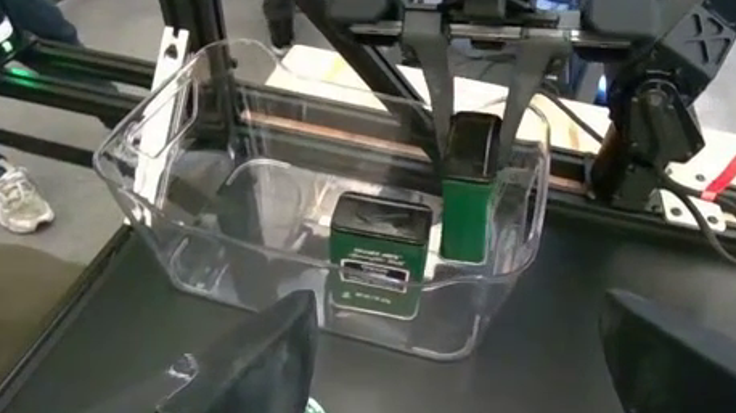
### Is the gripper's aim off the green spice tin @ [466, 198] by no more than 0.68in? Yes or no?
no

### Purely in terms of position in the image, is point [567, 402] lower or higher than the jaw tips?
lower

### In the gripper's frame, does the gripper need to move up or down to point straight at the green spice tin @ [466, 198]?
down

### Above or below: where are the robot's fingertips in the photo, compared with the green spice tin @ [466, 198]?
below

